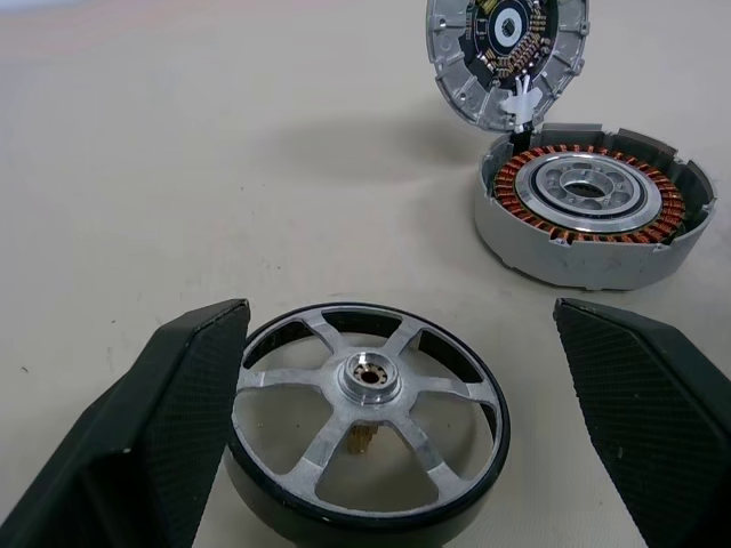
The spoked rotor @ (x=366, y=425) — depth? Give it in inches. About 4.7 inches
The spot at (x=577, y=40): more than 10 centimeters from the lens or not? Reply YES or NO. YES
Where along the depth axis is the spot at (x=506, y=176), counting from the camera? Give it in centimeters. About 21.1 centimeters
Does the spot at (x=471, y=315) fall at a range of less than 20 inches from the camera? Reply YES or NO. YES
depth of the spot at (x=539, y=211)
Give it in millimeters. About 186 millimeters
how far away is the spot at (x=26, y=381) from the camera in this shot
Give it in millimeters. About 160 millimeters
